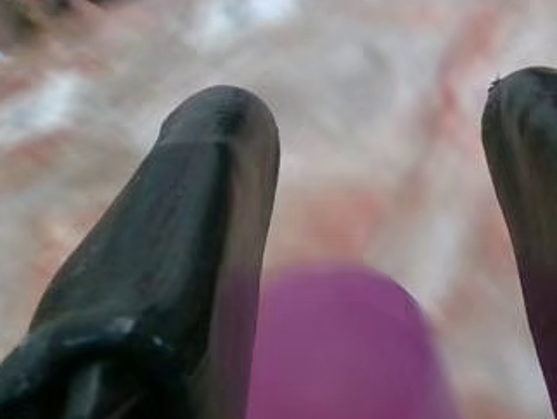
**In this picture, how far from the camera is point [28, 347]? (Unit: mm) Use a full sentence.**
Point [28, 347] lies at roughly 69 mm from the camera.

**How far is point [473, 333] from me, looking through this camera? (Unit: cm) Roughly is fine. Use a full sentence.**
The camera is separated from point [473, 333] by 23 cm.

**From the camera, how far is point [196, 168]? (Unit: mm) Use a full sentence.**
The camera sees point [196, 168] at a depth of 71 mm.

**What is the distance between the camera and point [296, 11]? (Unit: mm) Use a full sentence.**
The z-distance from the camera to point [296, 11] is 543 mm.

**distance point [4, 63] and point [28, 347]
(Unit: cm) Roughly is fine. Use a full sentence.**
Taking depth into account, point [4, 63] and point [28, 347] are 81 cm apart.

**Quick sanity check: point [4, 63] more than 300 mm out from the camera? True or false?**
true

